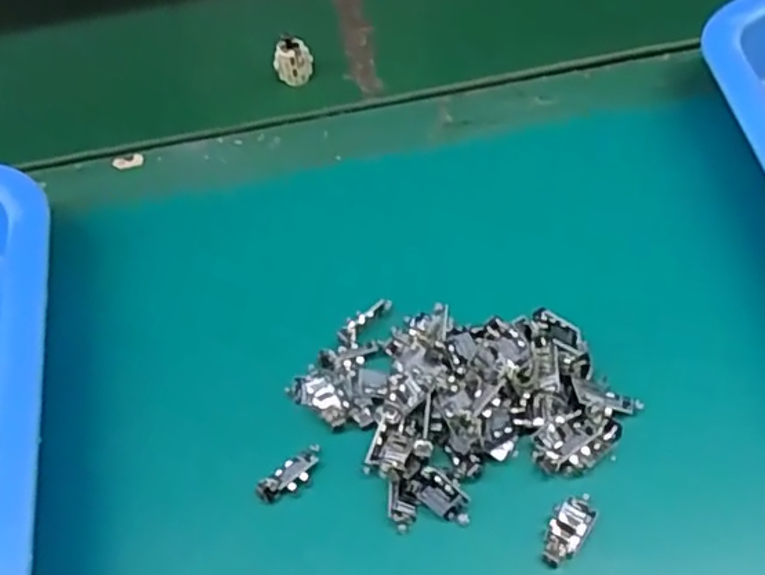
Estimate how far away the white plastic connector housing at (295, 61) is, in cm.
43.6
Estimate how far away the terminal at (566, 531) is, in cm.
26.6
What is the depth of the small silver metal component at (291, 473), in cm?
28.8
